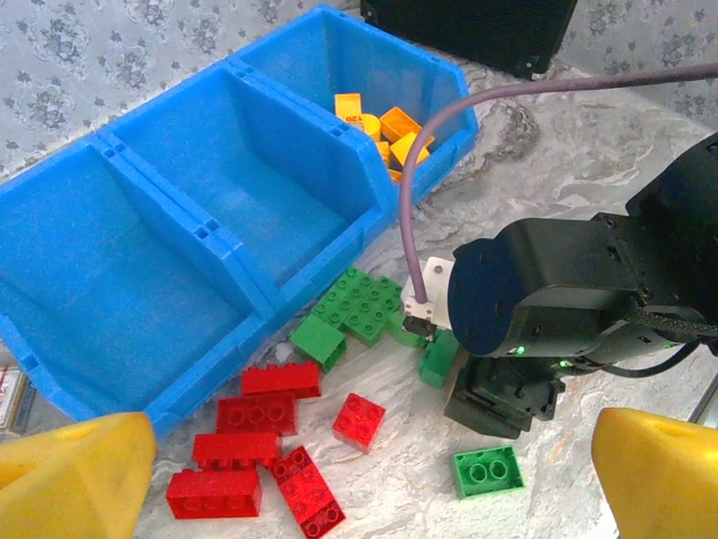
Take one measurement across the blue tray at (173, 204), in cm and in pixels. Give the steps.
Actual size ≈ 45.6 cm
Edge pixels: (22, 366), (388, 36)
Size in pixels = √((388 − 22)² + (366 − 36)²) = 493 px
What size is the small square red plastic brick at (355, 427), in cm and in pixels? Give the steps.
Actual size ≈ 3.5 cm
Edge pixels: (348, 443), (369, 401)
Size in pixels = √((369 − 348)² + (443 − 401)²) = 47 px
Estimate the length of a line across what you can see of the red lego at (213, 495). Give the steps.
Actual size ≈ 3.6 cm
Edge pixels: (213, 472), (213, 518)
Size in pixels = 518 − 472 = 46 px
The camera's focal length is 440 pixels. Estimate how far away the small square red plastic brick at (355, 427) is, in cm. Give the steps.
Distance = focal length × actual size / size in pixels = 440 × 3.5 / 47 = 32.8 cm
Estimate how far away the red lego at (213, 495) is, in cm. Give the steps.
Distance = focal length × actual size / size in pixels = 440 × 3.6 / 46 = 34.4 cm
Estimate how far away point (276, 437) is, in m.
0.339
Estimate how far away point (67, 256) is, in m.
0.449
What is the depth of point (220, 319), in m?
0.422
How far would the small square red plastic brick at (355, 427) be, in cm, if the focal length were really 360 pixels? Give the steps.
Distance = focal length × actual size / size in pixels = 360 × 3.5 / 47 = 26.8 cm
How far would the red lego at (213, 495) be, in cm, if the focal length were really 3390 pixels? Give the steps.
Distance = focal length × actual size / size in pixels = 3390 × 3.6 / 46 = 265.3 cm
